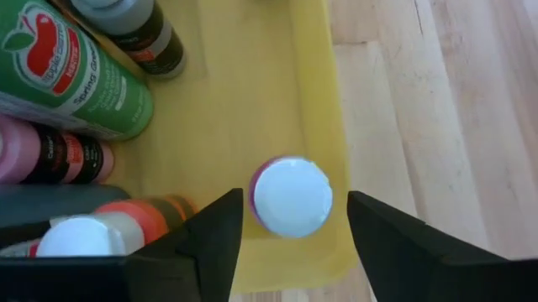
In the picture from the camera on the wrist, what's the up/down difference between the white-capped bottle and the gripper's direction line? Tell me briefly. Offset is 0.2 inches up.
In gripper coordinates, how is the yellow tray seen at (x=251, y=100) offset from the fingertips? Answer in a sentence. 1.0 inches to the left, 1.0 inches up and 4.1 inches forward to get there.
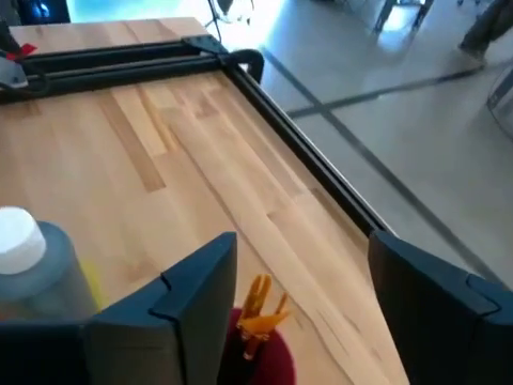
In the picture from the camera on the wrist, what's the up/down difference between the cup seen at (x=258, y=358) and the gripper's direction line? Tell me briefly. Offset is 4.4 inches down.
